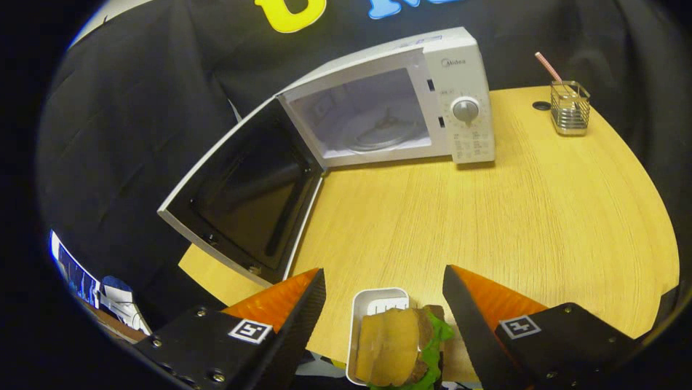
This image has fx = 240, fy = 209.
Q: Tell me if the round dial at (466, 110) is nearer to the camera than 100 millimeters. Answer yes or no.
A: No.
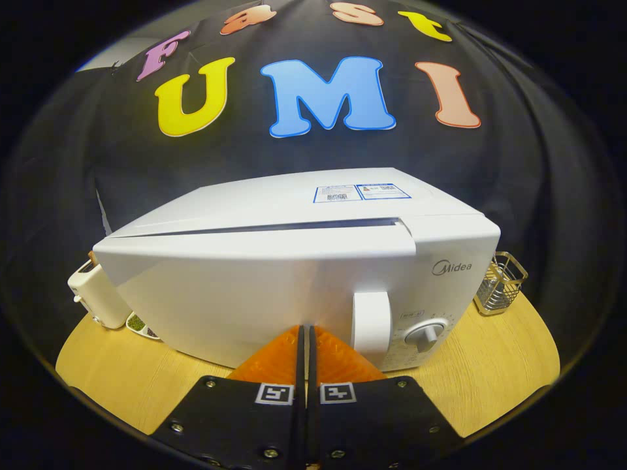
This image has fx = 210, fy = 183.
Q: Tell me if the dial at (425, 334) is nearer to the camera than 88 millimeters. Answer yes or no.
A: No.
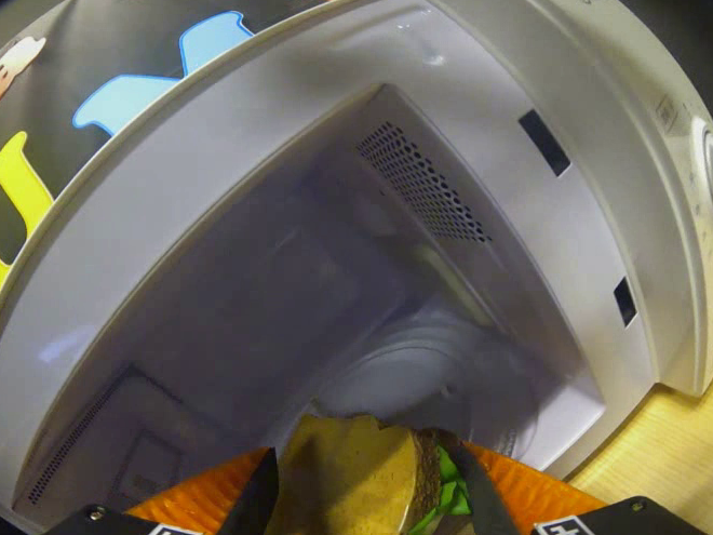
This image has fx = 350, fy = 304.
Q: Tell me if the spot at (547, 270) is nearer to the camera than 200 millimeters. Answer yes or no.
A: Yes.
